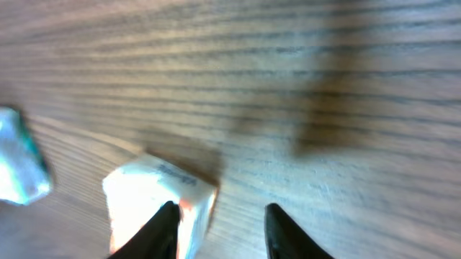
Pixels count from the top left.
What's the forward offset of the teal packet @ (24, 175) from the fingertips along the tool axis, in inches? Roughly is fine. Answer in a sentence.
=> The forward offset of the teal packet @ (24, 175) from the gripper's fingertips along the approach axis is 3 inches.
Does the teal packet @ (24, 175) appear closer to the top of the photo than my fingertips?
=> Yes.
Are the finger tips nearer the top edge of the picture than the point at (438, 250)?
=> Yes.
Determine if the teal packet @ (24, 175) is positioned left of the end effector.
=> yes
